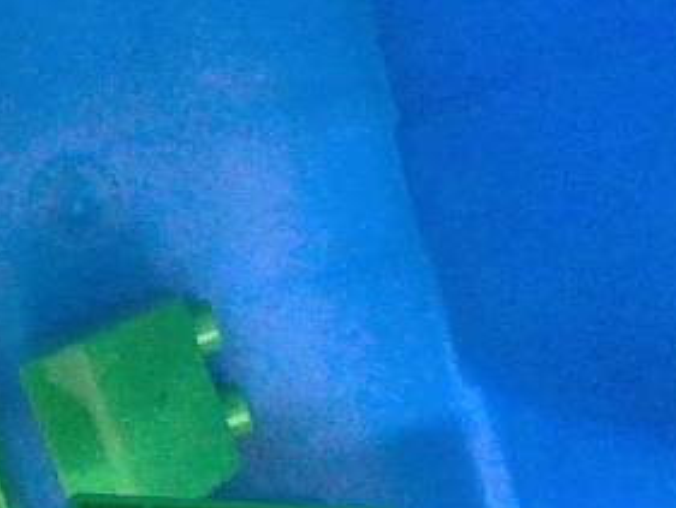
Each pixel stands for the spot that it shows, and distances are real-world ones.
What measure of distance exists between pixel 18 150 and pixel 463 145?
7.9 centimetres

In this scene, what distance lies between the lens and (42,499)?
0.164 metres

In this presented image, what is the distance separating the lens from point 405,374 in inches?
7.29

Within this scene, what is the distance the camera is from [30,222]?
6.58 inches

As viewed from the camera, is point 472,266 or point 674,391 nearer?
point 674,391

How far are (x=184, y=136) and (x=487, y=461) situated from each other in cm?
8.6

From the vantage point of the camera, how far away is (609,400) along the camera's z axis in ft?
0.459

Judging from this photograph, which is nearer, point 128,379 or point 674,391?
point 674,391

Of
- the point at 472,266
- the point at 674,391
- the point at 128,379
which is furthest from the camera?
the point at 472,266

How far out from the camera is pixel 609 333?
0.136 metres

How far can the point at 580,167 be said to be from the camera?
13.2cm

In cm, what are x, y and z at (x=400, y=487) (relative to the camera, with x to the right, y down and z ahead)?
(1.2, 4.6, 18.5)

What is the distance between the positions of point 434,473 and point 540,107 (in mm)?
81

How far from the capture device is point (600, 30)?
0.121m

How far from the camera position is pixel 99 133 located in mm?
170

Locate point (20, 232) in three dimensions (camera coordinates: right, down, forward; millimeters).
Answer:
(-58, -4, 167)

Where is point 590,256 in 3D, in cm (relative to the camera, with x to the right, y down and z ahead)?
(3.5, 0.0, 13.6)

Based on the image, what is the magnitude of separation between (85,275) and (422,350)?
6.6cm

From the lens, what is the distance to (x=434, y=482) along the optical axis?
0.187 meters

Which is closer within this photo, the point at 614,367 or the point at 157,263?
the point at 614,367

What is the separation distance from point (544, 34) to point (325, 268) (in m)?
0.066

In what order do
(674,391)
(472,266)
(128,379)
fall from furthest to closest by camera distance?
1. (472,266)
2. (128,379)
3. (674,391)

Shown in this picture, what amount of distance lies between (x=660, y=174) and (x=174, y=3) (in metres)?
0.097
